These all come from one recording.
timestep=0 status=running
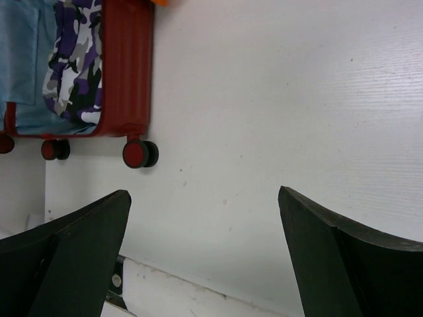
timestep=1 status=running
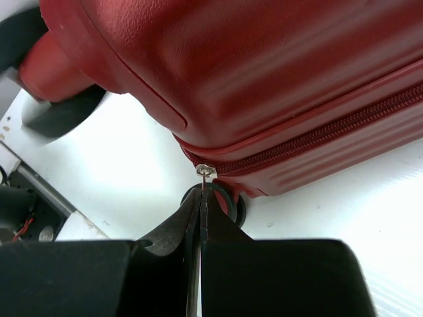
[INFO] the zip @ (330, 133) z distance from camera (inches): 5.8
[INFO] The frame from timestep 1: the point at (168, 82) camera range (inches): 4.0
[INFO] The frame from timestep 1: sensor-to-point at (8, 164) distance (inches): 19.8
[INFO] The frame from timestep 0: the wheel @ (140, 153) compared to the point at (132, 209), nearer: wheel @ (140, 153)
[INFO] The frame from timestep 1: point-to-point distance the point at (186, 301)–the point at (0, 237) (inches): 20.6
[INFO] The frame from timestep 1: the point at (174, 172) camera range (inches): 13.0
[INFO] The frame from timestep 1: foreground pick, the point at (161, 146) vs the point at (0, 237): point at (161, 146)
